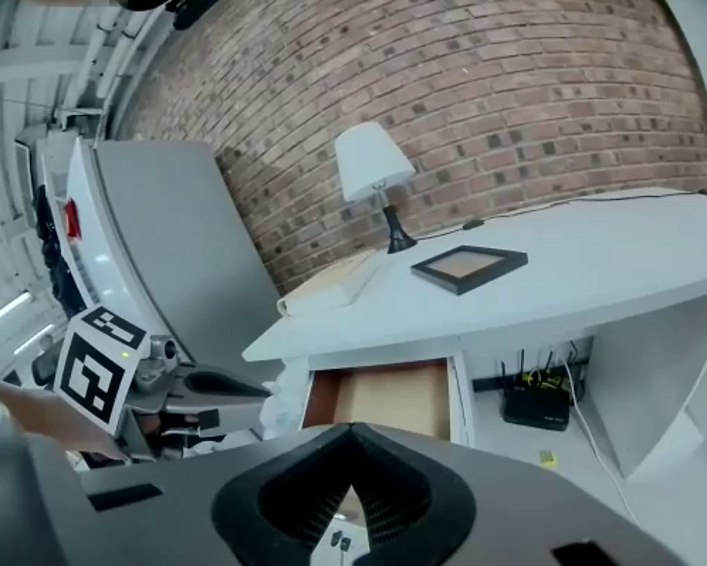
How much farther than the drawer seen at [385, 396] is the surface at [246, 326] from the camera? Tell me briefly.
Roughly 0.345 m farther from the camera.
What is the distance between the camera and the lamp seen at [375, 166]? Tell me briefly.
Around 0.519 m.
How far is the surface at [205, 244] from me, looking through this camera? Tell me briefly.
Approximately 0.696 m.
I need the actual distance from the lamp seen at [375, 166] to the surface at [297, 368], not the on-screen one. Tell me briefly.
Straight line: 0.510 m.
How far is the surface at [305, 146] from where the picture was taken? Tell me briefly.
Looks like 0.753 m.
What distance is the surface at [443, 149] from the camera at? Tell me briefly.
Estimated at 0.623 m.
